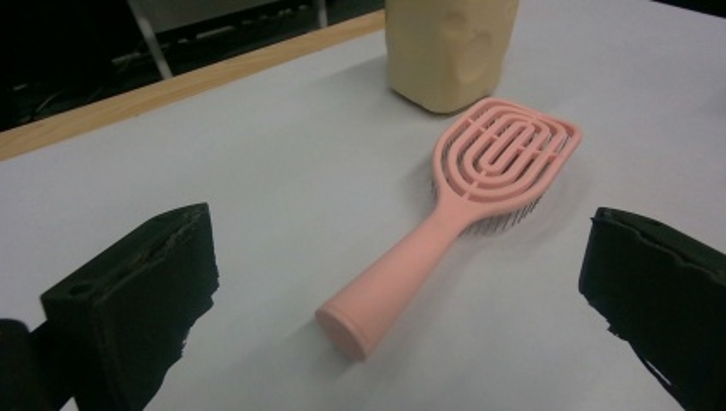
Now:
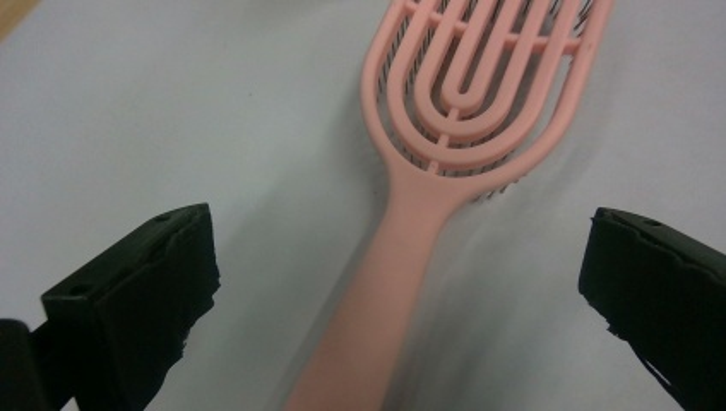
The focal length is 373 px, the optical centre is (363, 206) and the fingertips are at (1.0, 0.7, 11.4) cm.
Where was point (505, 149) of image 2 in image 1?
[510, 194]
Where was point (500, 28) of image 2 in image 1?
[516, 143]
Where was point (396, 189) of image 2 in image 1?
[441, 202]
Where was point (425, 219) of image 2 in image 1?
[456, 218]
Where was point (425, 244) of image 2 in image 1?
[453, 229]
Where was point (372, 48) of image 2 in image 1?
[444, 134]
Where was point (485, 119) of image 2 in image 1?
[501, 178]
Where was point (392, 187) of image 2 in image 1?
[439, 201]
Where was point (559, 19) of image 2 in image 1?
[548, 145]
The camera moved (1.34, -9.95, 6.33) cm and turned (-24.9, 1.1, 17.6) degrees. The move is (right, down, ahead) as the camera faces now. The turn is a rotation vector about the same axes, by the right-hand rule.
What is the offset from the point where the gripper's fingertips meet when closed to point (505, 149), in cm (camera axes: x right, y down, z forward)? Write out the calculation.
In image 1: (510, 194)
Lens distortion: small
Corrected for the turn = (510, 194) rotated by (24.9, -1.1, -17.6) degrees = (484, -31)
Shift in y = -31 - 149 = -180 px
Pixels from centre = -31 - 206 = -237 px
Depth = (focal length × move down - pixels from centre × move ahead) / shift = (373 × (-9.95) - (-237) × 6.33) / (-180) = (-3711.35 - (-1500.21)) / (-180) = -2211.14 / (-180) = 12.3 cm
Right of the camera = (x - centre x) × depth / focal length = (505 - 363) × 12.3 / 373 = 4.7 cm
Down from the camera = (y - centre y) × depth / focal length = (149 - 206) × 12.3 / 373 = -1.9 cm
Offset = (right, down, depth) - fingertips = (4.7, -1.9, 12.3) - (1.0, 0.7, 11.4) = (3.7, -2.6, 0.9) cm
Would the fingertips close on that exact spot? no
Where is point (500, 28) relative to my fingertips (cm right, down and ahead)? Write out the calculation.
In image 1: (516, 143)
Lens distortion: small
Corrected for the turn = (516, 143) rotated by (24.9, -1.1, -17.6) degrees = (481, -104)
Shift in y = -104 - 28 = -132 px
Pixels from centre = -104 - 206 = -310 px
Depth = (focal length × move down - pixels from centre × move ahead) / shift = (373 × (-9.95) - (-310) × 6.33) / (-132) = (-3711.35 - (-1962.3)) / (-132) = -1749.05 / (-132) = 13.3 cm
Right of the camera = (x - centre x) × depth / focal length = (500 - 363) × 13.3 / 373 = 4.9 cm
Down from the camera = (y - centre y) × depth / focal length = (28 - 206) × 13.3 / 373 = -6.3 cm
Offset = (right, down, depth) - fingertips = (4.9, -6.3, 13.3) - (1.0, 0.7, 11.4) = (3.9, -7.0, 1.9) cm
Would the fingertips close on that exact spot? no
